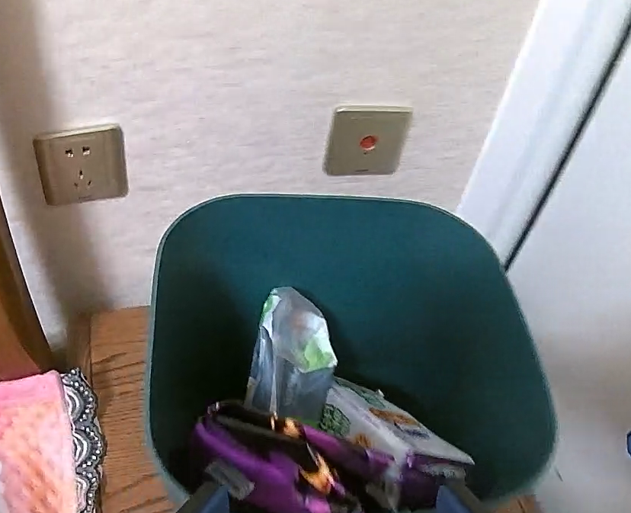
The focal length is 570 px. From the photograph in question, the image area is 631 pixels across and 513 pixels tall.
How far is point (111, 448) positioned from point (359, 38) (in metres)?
0.452

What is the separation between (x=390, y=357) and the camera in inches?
18.48

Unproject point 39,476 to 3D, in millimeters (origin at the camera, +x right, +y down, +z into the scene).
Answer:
(-269, 200, 466)

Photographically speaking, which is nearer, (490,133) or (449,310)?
(449,310)

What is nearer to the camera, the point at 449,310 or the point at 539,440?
the point at 539,440

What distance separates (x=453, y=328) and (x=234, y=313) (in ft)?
0.529

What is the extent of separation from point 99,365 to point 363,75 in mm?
403

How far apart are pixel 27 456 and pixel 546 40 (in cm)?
64.7

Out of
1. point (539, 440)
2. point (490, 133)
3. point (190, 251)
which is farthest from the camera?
point (490, 133)

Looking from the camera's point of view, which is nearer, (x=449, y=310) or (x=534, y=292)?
(x=449, y=310)

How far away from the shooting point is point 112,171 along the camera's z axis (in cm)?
51.1

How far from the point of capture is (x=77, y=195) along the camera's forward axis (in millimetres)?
518

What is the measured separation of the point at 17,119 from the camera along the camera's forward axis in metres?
0.438

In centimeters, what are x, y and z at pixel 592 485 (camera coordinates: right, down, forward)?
(31.5, 24.9, 54.5)

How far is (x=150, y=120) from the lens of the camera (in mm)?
488

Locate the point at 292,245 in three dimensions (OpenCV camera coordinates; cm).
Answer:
(-1.6, -0.8, 39.4)

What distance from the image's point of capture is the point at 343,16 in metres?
0.462

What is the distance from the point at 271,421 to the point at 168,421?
55 millimetres

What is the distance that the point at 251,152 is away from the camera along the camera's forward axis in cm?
54.9

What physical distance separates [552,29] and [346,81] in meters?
0.206

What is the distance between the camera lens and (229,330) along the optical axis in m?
0.426

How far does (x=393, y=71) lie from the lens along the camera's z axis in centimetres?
51.8

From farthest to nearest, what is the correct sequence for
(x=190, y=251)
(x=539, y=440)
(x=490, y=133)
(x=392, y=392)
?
(x=490, y=133) → (x=392, y=392) → (x=190, y=251) → (x=539, y=440)
